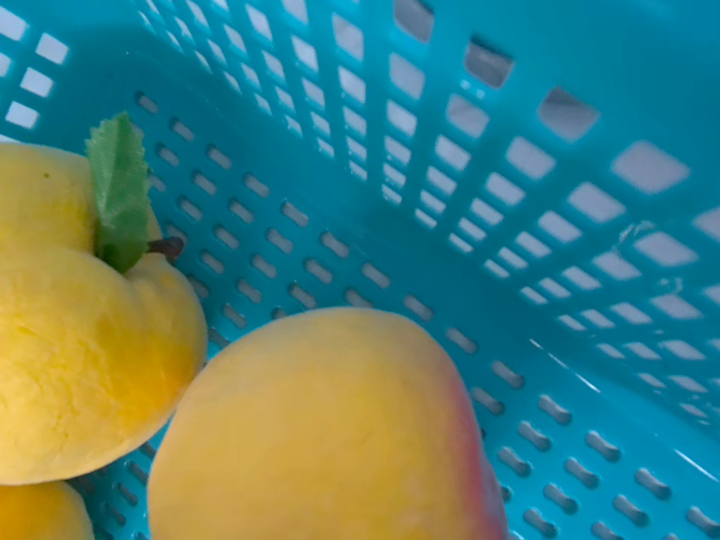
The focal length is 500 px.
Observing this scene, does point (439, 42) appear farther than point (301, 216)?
No

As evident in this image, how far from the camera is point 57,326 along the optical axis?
0.100 m

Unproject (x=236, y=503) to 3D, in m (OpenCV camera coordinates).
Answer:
(-0.022, 0.039, 0.086)

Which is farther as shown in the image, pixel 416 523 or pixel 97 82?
pixel 97 82

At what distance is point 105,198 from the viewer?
0.109 m

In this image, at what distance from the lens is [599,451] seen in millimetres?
138

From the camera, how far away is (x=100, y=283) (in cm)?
10.8

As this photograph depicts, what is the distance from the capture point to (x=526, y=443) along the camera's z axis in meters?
0.141

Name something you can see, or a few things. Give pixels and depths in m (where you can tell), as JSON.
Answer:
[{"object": "basket", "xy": [705, 45]}, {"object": "blush-edged peach", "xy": [326, 515], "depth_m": 0.084}]

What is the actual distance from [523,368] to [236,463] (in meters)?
0.085

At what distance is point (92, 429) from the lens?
0.108 m

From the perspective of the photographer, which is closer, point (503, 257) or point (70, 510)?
point (503, 257)

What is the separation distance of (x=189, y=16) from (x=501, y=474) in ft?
0.448

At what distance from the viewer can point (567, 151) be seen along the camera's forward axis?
0.066 m

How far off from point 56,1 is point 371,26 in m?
0.114

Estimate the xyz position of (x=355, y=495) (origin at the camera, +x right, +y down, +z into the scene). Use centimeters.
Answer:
(-0.1, 3.7, 8.5)

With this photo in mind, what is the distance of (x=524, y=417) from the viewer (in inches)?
5.55

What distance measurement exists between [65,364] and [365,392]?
64 mm
